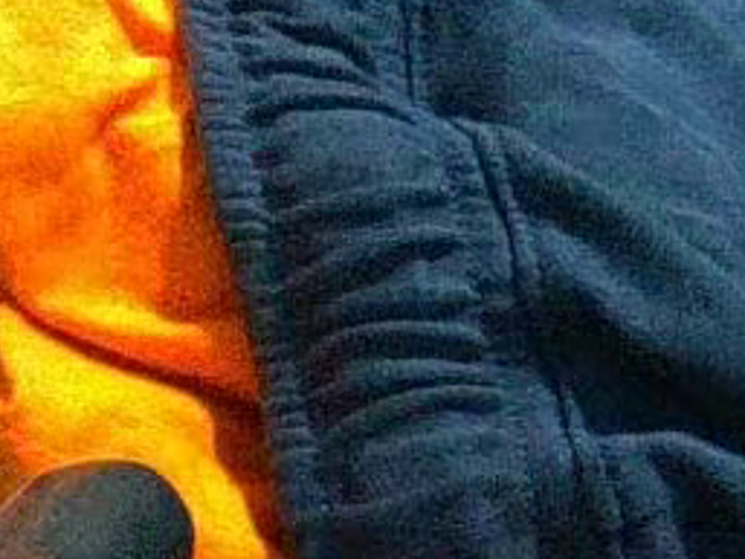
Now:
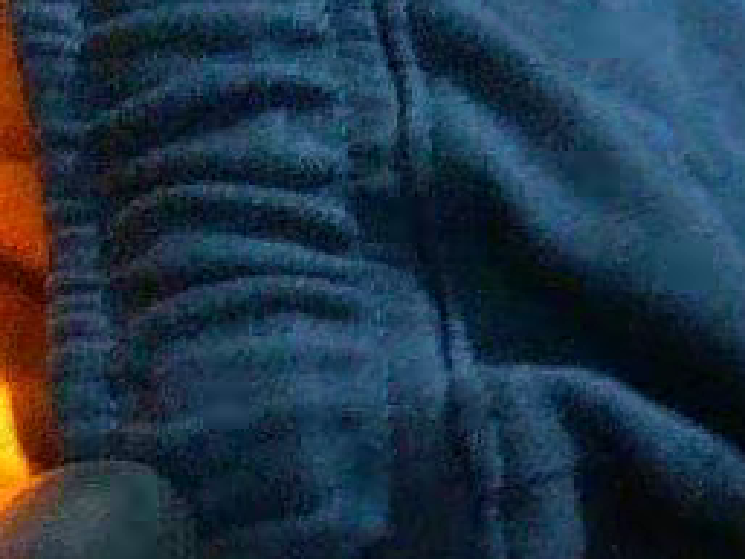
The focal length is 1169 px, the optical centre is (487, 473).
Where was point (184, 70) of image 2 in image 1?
[346, 238]
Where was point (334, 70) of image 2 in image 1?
[457, 223]
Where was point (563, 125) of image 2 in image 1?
[634, 244]
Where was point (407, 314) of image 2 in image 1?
[533, 403]
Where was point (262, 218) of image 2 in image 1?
[417, 343]
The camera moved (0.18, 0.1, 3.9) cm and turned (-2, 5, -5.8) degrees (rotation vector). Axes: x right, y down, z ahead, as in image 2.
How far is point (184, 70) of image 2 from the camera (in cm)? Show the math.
Same point in image 1: (346, 238)
Lens distortion: small
Without the rotation = (346, 238) rotated by (2, -5, 5.8) degrees = (267, 173)
Parallax in y = 173 - 70 = 103 px
Pixels from centre = 173 - 473 = -300 px
Depth = (focal length * move down - pixels from centre * move ahead) / parallax = (1169 * 0.1 - (-300) * 3.9) / 103 = (116.9 - (-1170)) / 103 = 1286.9 / 103 = 12.5 cm
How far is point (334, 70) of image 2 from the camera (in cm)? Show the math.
Same point in image 1: (457, 223)
Lens distortion: small
Without the rotation = (457, 223) rotated by (2, -5, 5.8) degrees = (382, 172)
Parallax in y = 172 - 70 = 102 px
Pixels from centre = 172 - 473 = -301 px
Depth = (focal length * move down - pixels from centre * move ahead) / parallax = (1169 * 0.1 - (-301) * 3.9) / 102 = (116.9 - (-1173.9)) / 102 = 1290.8 / 102 = 12.7 cm
